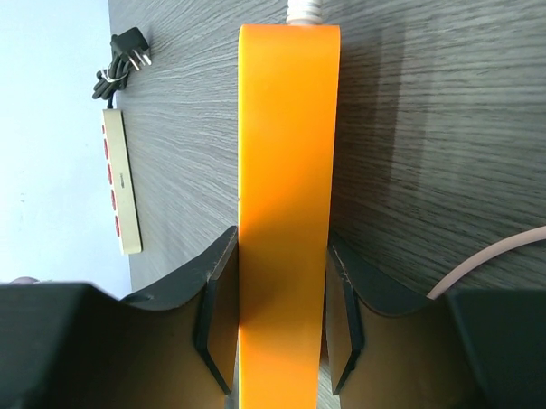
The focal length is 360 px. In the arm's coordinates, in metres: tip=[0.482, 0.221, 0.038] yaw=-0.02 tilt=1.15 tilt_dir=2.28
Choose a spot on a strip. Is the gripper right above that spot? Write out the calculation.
Strip: at (287, 156)
Spot straight below the gripper: (327, 227)
Error right in the image: about 0.029 m (measured parallel to the ground, though from here the point appears left of the landing spot)
Error up in the image: about 0.034 m
Image right, in the arm's axes = (cos(yaw), sin(yaw)) = (cos(-0.02), sin(-0.02)) = (1.000, -0.020)
Image up, in the arm's axes = (-sin(yaw), cos(yaw)) = (0.020, 1.000)
Move = error right * image right + error up * image up = 0.029 * (1.000, -0.020) + 0.034 * (0.020, 1.000) = (0.030, 0.033) m
Goal = tip + move = (0.482, 0.221) + (0.030, 0.033) = (0.512, 0.254) m
Length of the move = sqrt(0.030^2 + 0.033^2) = 0.045 m
Lined up (within 0.02 m)? 0.045 >= 0.02, so no
